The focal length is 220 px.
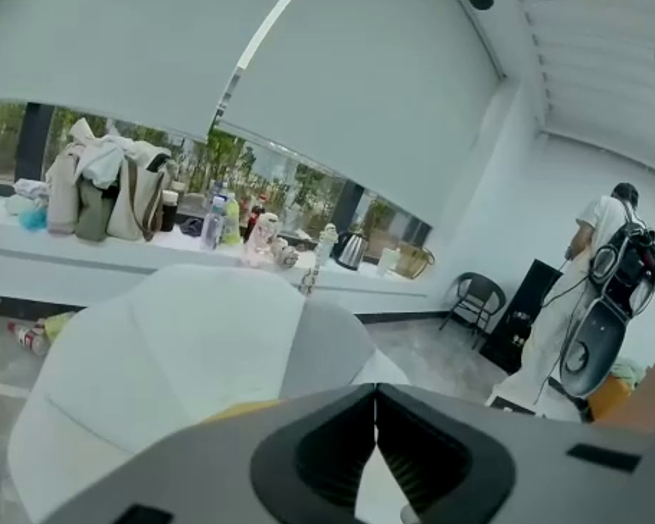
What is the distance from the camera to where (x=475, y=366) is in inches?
55.40

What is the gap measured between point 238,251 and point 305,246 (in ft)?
1.55

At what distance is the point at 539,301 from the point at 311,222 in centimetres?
204.3

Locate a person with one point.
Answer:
(609, 236)

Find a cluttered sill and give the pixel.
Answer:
(105, 193)

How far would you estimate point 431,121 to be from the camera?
49.14 inches

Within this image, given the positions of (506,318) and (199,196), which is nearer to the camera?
(199,196)

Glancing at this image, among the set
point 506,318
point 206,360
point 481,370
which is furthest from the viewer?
point 506,318

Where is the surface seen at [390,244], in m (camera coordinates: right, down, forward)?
(0.517, -0.155, 1.743)

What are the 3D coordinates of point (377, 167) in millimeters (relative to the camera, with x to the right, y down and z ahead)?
(285, -574, 1240)

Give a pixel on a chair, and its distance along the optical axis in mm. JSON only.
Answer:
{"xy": [477, 300], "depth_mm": 1957}

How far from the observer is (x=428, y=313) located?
1.97 m

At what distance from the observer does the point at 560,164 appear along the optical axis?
148.9cm

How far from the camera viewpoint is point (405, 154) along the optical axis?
1.28 metres

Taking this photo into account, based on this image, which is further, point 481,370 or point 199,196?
point 481,370

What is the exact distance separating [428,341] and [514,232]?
1.64 meters

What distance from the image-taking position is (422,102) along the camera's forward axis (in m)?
1.16

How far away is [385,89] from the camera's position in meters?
1.03

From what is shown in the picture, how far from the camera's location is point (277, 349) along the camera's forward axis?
588 mm

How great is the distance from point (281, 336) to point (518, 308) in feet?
6.70
